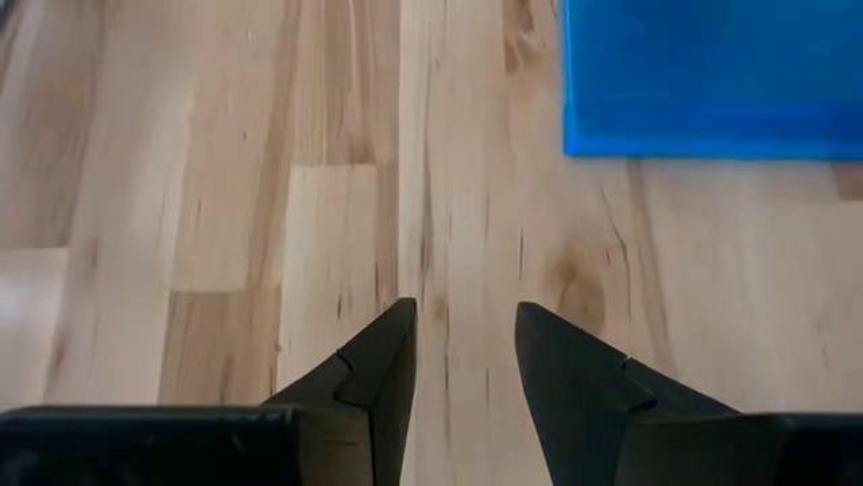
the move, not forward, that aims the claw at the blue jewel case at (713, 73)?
3.8 in to the right and 2.4 in up, roughly.
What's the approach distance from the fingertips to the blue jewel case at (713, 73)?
About 3.3 in along the axis.
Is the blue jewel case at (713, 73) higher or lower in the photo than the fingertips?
The blue jewel case at (713, 73) is higher in the photo.
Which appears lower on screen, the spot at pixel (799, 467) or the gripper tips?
In the picture, the spot at pixel (799, 467) appears lower than the gripper tips.
